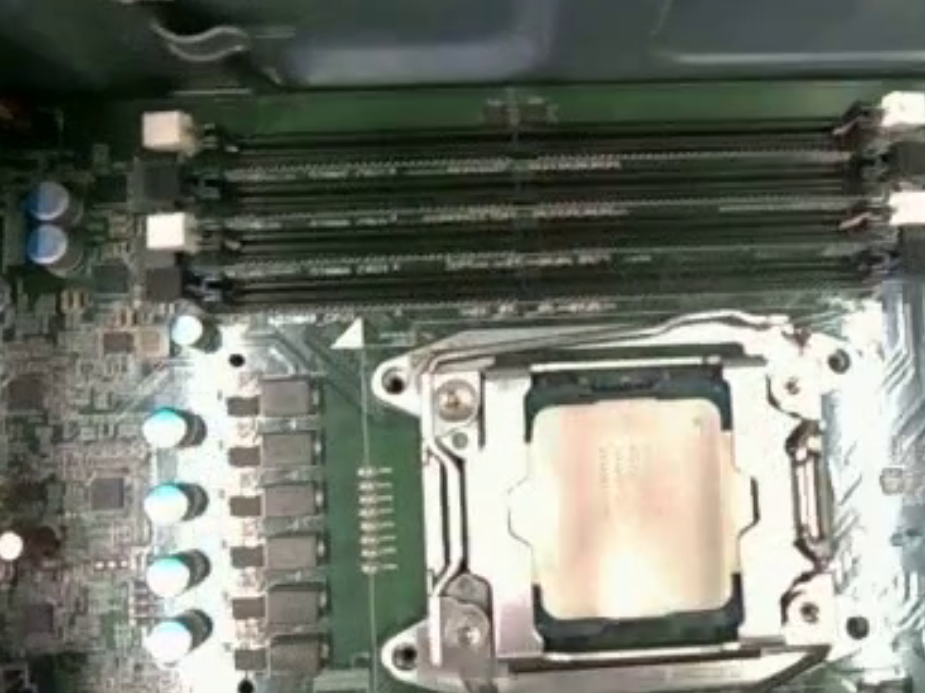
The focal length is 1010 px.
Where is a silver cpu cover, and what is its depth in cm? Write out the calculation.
Pixel: (628, 481)
Edge pixels: (427, 520), (830, 493)
Apparent size = sqrt((830 - 427)^2 + (520 - 493)^2) = 404 px
True size: about 8.3 cm
Distance from the camera = focal length * true size / apparent size = 1010 * 8.3 / 404 = 20.8 cm
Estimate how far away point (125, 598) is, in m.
0.200
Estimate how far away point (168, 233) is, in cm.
18.9
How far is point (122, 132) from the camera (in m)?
0.210
